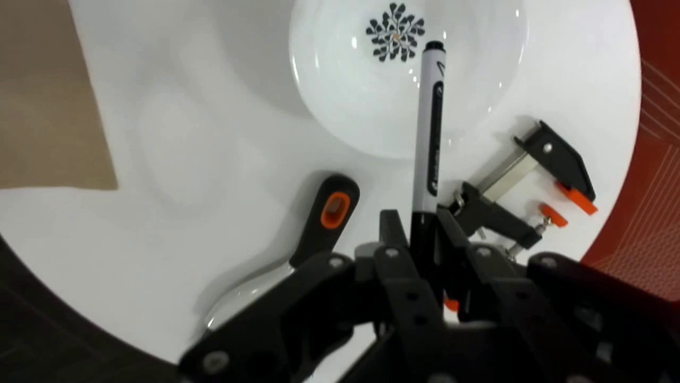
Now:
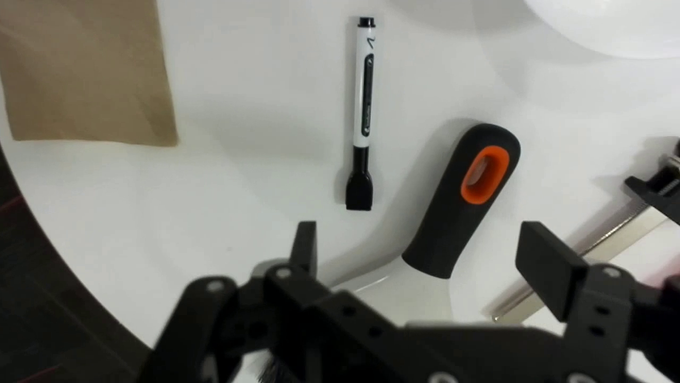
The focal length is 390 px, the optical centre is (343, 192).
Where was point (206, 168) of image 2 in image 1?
[142, 204]
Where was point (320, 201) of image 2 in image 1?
[229, 224]
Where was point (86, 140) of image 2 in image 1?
[46, 186]
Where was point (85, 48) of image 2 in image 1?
[43, 126]
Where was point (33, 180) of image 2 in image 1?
[4, 215]
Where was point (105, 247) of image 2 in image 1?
[65, 260]
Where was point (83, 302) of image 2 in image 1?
[34, 288]
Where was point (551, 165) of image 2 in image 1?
[386, 198]
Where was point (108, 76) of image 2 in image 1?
[61, 145]
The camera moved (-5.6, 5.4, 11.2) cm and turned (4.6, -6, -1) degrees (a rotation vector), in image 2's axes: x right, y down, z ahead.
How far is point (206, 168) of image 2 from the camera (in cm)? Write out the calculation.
Same point in image 1: (142, 204)
Lens distortion: small
With the camera's turn undone = (142, 204) rotated by (-4.6, 6, 1) degrees = (190, 231)
Parallax in y = 231 − 168 = 63 px
Pixels from centre = 231 − 192 = 39 px
Depth = (focal length × move down − pixels from centre × move ahead) ÷ parallax = (390 × 5.4 − 39 × 11.2) ÷ 63 = (2106 − 436.8) ÷ 63 = 1669.2 ÷ 63 = 26.5 cm
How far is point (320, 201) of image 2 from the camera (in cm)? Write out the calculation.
Same point in image 1: (229, 224)
Lens distortion: small
With the camera's turn undone = (229, 224) rotated by (-4.6, 6, 1) degrees = (271, 253)
Parallax in y = 253 − 201 = 52 px
Pixels from centre = 253 − 192 = 61 px
Depth = (focal length × move down − pixels from centre × move ahead) ÷ parallax = (390 × 5.4 − 61 × 11.2) ÷ 52 = (2106 − 683.2) ÷ 52 = 1422.8 ÷ 52 = 27.4 cm
